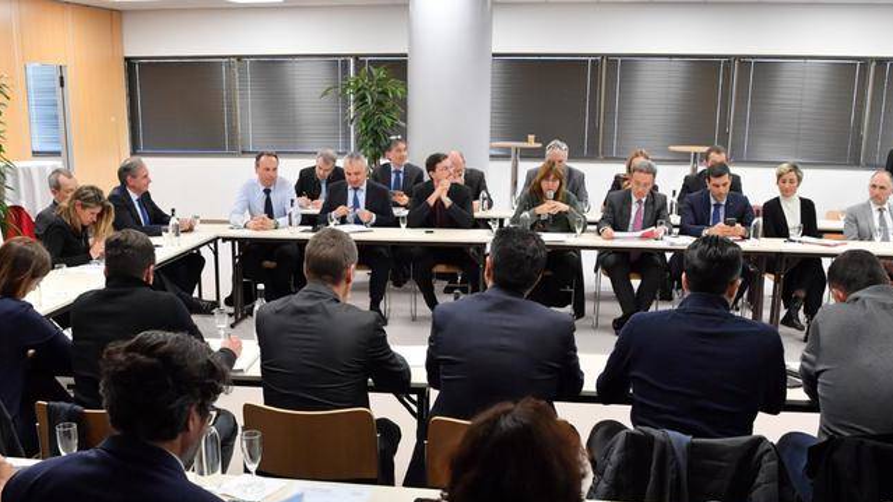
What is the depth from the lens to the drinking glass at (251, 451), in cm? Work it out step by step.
Edges: (250, 429), (252, 474)
Real size across the line of sight ≈ 12.4 cm
Size in pixels = √((252 − 250)² + (474 − 429)²) = 45 px
Focal length ≈ 930 px
Distance = focal length × real size ÷ size in pixels = 930 × 12.4 ÷ 45 = 256.3 cm
